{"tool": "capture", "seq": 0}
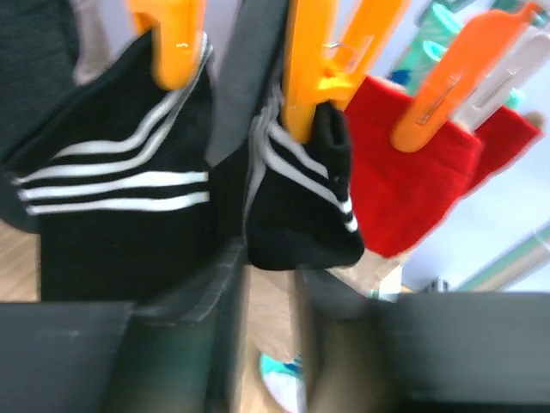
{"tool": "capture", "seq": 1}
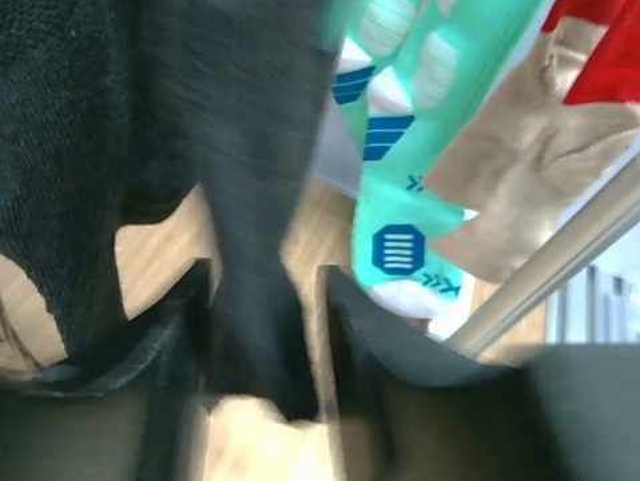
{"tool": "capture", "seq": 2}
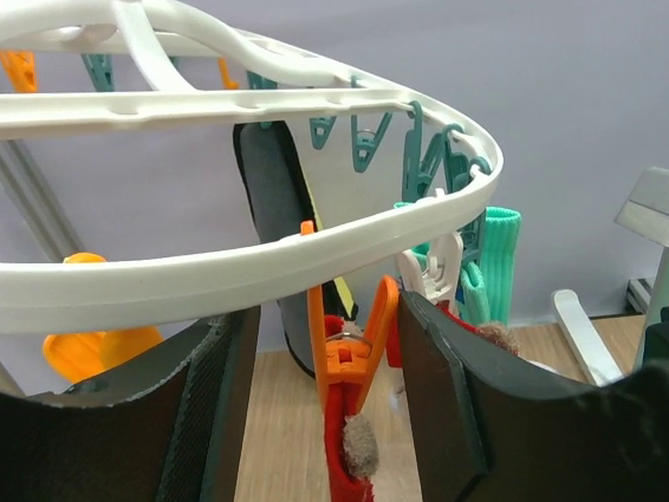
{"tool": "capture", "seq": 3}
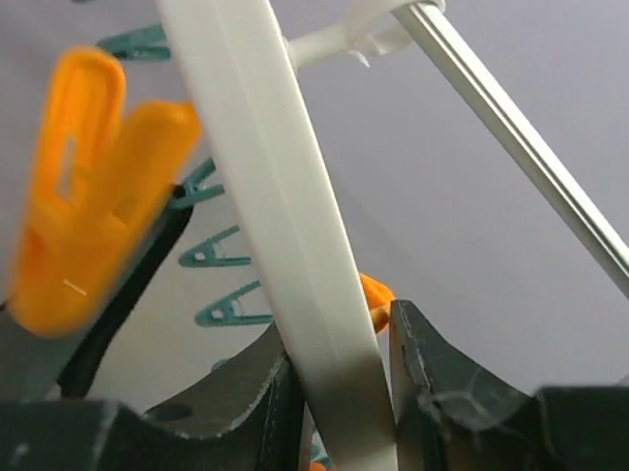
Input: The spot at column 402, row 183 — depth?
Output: 0.541 m or so.
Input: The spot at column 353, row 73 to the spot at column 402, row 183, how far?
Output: It comes to 0.116 m.
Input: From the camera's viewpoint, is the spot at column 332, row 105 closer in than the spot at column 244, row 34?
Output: No.
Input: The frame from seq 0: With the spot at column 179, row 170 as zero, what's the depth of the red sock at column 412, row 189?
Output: Roughly 0.028 m.
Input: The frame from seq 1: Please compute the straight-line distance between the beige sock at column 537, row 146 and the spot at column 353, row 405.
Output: About 0.239 m.
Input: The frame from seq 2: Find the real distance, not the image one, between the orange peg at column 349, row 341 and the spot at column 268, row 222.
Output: Estimated: 0.323 m.
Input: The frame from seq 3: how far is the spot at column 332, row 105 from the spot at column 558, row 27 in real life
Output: It's about 0.221 m.
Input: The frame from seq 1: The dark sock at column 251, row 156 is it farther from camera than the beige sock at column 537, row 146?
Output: No.
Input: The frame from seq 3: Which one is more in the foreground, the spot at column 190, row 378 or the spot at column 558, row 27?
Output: I'd say the spot at column 558, row 27.
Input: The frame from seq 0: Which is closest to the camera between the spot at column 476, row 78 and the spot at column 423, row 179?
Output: The spot at column 476, row 78, I think.
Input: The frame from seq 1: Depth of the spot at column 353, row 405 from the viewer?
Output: About 0.092 m from the camera.
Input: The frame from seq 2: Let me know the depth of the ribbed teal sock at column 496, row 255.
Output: Maybe 0.313 m.
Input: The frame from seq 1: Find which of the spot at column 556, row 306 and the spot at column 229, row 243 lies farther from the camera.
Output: The spot at column 556, row 306.
